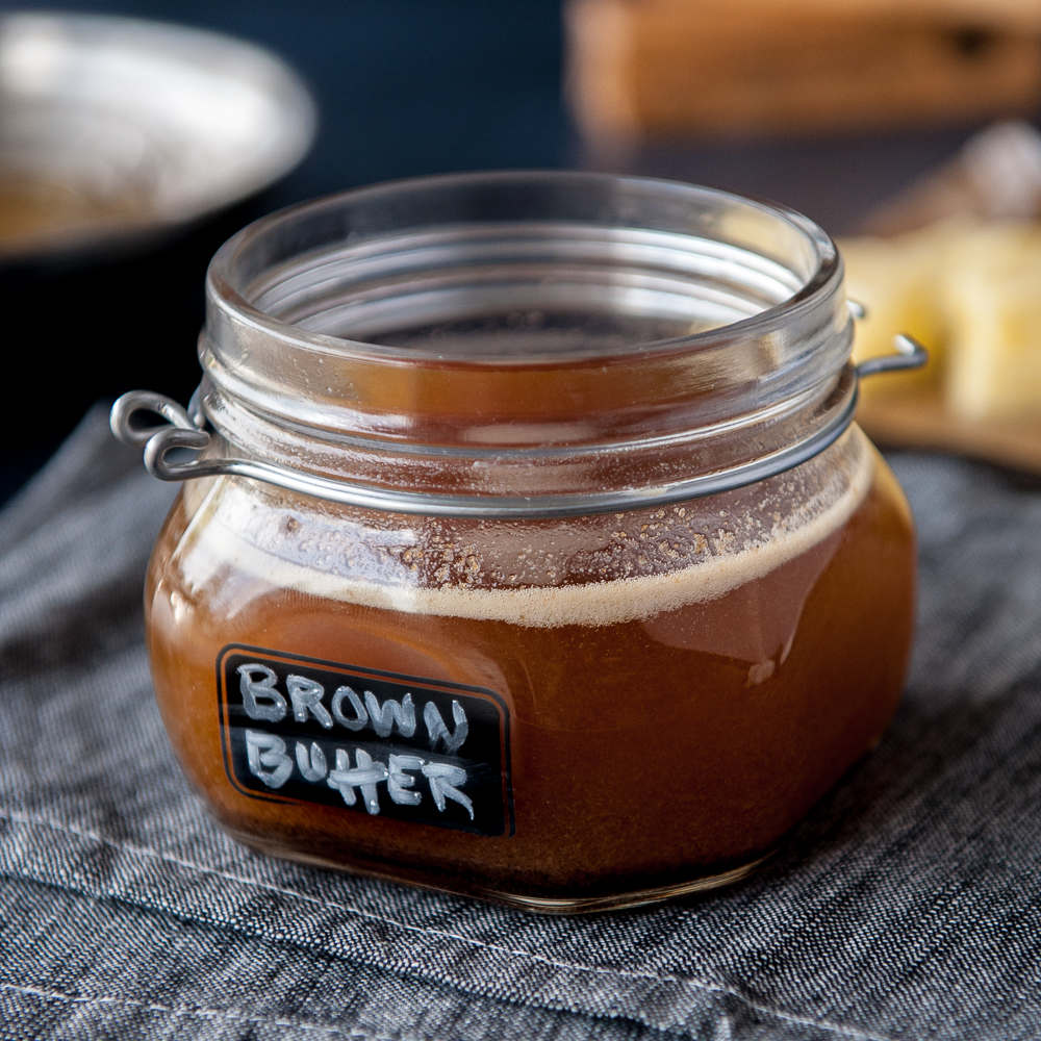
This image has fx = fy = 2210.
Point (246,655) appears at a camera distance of 32.4cm.
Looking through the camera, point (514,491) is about 31.1cm away.
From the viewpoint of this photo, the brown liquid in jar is 31.0cm away.
